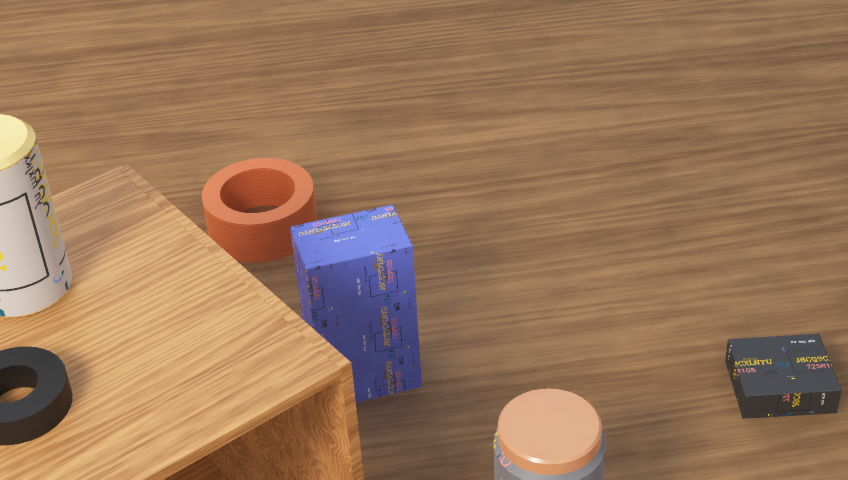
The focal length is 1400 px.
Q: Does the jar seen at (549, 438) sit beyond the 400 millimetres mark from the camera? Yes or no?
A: yes
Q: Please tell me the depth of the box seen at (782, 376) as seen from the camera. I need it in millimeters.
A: 1191
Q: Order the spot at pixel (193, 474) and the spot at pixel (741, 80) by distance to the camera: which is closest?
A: spot at pixel (193, 474)
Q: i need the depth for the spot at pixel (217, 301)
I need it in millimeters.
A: 921
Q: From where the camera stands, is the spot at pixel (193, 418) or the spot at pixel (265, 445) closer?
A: spot at pixel (193, 418)
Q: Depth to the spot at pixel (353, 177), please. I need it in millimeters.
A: 1495
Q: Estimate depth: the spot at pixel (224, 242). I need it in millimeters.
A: 1386
